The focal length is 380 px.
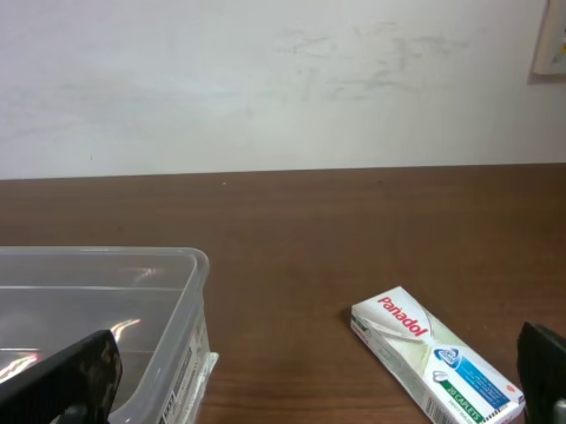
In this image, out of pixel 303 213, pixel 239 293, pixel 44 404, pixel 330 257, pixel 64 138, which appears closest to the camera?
pixel 44 404

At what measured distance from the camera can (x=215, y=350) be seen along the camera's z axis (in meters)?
0.315

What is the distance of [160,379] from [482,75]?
0.567 metres

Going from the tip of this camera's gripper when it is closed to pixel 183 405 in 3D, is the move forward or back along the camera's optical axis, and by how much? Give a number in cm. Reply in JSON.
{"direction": "forward", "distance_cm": 14.0}

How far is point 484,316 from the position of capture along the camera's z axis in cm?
32.4

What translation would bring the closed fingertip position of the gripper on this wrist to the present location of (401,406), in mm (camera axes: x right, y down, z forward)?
(77, 100, 164)

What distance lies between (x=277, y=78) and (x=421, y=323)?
1.343ft

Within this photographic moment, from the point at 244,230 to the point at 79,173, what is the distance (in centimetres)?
35.7

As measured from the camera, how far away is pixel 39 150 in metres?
0.641

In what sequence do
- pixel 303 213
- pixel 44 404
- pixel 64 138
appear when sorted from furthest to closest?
pixel 64 138
pixel 303 213
pixel 44 404

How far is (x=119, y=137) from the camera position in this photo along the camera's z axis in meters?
0.621

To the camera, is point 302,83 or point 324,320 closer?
point 324,320

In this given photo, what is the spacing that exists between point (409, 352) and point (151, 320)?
19.0cm

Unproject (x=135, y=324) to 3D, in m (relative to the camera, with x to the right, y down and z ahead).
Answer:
(-0.112, 0.086, 0.297)

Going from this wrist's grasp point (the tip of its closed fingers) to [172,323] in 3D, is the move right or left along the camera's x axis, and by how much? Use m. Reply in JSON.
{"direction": "left", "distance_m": 0.065}

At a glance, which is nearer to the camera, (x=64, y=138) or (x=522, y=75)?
(x=522, y=75)

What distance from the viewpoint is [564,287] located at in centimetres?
34.6

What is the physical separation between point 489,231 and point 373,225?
0.136 metres

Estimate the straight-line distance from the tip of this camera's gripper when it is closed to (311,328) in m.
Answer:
0.244

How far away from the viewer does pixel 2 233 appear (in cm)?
50.5

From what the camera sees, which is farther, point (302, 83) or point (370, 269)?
point (302, 83)

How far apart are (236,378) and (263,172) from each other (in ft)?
1.273

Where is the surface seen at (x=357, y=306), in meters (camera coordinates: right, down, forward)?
(0.061, 0.077, 0.308)

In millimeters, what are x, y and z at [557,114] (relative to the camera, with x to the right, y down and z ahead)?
(419, -149, 557)

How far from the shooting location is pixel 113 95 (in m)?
0.587

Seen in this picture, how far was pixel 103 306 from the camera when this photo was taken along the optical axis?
294 mm

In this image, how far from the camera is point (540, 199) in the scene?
0.497 meters
